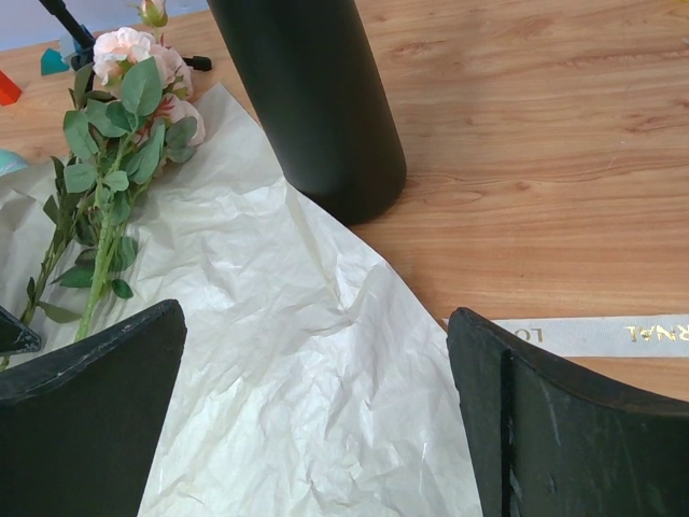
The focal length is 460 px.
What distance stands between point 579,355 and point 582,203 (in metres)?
0.116

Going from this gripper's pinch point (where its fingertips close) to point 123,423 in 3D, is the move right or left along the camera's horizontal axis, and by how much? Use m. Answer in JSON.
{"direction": "left", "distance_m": 0.042}

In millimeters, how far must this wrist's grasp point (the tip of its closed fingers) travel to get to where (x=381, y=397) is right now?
160

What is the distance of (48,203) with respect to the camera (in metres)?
0.412

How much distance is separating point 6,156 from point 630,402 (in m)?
0.613

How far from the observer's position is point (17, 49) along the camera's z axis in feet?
2.362

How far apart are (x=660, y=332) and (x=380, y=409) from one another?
0.572 feet

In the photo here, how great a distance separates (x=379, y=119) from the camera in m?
0.315

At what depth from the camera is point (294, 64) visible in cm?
26.2

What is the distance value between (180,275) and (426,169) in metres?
0.226

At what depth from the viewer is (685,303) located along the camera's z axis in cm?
28.6

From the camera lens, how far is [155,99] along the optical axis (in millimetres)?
425

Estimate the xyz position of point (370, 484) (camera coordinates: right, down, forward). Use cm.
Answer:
(1.5, 13.2, 27.1)

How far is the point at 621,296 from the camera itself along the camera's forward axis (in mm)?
297

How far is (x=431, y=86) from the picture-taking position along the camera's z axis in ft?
1.430

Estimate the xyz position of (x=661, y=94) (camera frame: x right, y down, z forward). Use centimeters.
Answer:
(25.0, -13.0, 36.7)

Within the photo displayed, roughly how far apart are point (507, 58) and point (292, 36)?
261 mm

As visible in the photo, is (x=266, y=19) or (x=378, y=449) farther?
(x=378, y=449)

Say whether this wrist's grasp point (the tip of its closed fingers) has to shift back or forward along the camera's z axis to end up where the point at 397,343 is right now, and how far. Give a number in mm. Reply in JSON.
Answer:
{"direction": "forward", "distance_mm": 152}

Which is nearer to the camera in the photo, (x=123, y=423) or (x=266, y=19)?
(x=123, y=423)

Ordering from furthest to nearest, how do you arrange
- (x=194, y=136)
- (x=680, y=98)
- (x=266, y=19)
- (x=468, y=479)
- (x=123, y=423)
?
1. (x=194, y=136)
2. (x=680, y=98)
3. (x=468, y=479)
4. (x=266, y=19)
5. (x=123, y=423)

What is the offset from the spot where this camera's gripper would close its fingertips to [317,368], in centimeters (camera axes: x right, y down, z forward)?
(-0.8, 5.5, 15.1)

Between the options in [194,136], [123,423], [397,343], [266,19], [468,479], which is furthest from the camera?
[194,136]

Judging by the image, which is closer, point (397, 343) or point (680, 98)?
point (397, 343)

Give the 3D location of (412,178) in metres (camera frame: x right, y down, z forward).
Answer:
(0.057, -0.067, 0.386)

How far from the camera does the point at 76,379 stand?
8.7cm

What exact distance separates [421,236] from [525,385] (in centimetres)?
27.4
